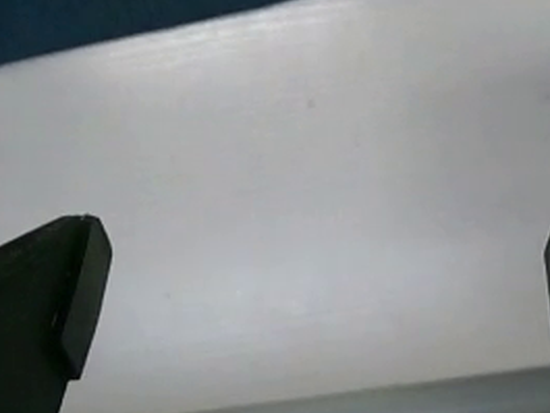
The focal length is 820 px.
Report the depth value at the spot at (447, 69). A rough figure will do.
Answer: 333mm
depth from camera for the spot at (513, 389)
A rough figure will do.
Answer: 367mm
Please tell me the depth of the spot at (200, 63) as seen from the camera. A rough figure will do.
Answer: 357mm
The spot at (318, 30) closer than 100mm to the lens? Answer yes or no.
Answer: no
Estimate, in the real 3D scene, the distance from the spot at (461, 316) to the spot at (94, 171). A rough figure will do.
Answer: 179mm
